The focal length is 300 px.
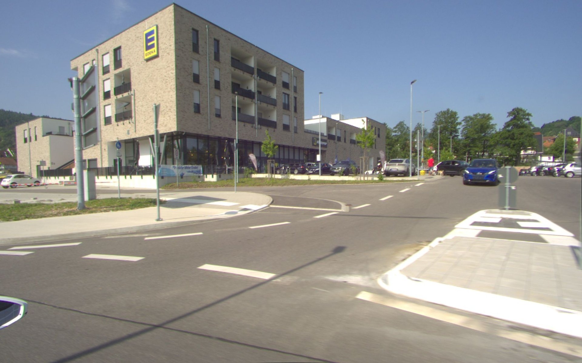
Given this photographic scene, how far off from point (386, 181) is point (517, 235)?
15.9 meters

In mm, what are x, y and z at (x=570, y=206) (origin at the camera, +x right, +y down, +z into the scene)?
(10971, 747, 11680)

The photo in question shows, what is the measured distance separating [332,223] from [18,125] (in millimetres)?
76483

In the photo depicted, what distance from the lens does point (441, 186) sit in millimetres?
19453

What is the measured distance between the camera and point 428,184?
67.7 ft

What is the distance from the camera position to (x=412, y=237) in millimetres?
7482

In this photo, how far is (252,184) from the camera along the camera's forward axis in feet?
89.5

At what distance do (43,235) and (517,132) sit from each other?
96547 millimetres

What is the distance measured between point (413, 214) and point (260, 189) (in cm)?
1310

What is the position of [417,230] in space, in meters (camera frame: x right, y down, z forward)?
(3.53, 1.18, 8.31)

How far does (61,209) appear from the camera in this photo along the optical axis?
12.6 meters

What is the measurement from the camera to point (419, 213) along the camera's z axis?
1147 cm

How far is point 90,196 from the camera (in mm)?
15749

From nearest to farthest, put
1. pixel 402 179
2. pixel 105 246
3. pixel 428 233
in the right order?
1. pixel 105 246
2. pixel 428 233
3. pixel 402 179

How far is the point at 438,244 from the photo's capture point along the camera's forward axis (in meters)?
6.06

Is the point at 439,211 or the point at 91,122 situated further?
the point at 91,122

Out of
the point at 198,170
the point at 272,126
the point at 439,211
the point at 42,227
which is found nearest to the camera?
the point at 42,227

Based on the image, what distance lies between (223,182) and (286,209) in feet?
51.1

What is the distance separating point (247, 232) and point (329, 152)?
5006cm

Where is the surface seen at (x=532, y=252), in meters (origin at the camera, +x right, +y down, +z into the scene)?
(4.22, 1.10, 5.21)

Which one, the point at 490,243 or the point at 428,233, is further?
the point at 428,233

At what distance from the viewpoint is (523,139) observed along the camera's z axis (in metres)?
76.3

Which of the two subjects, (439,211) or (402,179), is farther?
(402,179)
